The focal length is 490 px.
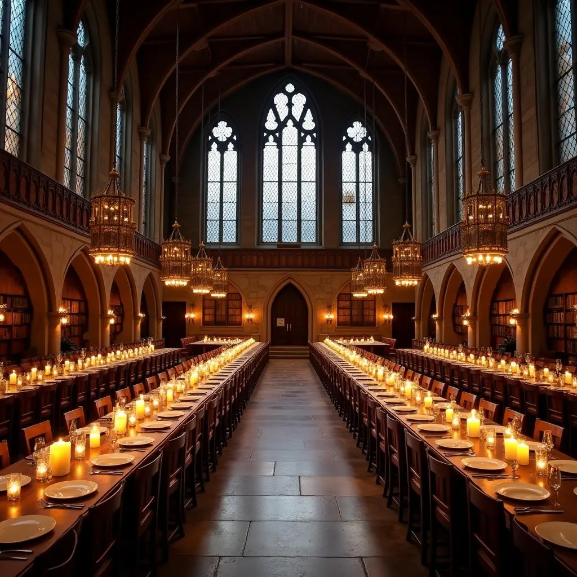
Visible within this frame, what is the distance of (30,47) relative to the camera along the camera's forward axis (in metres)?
12.8

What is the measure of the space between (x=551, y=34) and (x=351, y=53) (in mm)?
11496

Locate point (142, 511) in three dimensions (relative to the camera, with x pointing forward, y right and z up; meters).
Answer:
(3.77, -1.12, -1.71)

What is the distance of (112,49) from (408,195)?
1542 centimetres

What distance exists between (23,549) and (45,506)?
57 centimetres

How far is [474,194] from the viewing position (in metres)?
8.87

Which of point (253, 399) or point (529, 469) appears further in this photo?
point (253, 399)

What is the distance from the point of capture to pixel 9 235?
12.0 meters

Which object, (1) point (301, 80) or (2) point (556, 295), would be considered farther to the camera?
(1) point (301, 80)

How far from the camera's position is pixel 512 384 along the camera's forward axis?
8.84 m

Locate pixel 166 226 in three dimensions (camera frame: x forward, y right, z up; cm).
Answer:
(2566, -636, 324)

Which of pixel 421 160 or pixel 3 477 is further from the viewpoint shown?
pixel 421 160

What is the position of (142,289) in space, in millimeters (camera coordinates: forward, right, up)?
(21922, -6509, -63)

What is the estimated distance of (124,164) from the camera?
19703mm

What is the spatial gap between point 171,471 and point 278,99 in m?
25.1

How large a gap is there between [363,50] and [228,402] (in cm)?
2009

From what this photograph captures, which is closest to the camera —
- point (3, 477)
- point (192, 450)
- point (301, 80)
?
point (3, 477)

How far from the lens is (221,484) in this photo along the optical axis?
6098 millimetres

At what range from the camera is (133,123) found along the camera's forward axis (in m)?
20.2

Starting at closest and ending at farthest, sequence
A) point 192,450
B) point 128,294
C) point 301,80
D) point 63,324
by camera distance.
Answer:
point 192,450 < point 63,324 < point 128,294 < point 301,80

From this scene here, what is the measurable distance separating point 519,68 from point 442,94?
672cm

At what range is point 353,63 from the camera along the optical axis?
74.2 ft

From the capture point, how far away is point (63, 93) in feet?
46.2
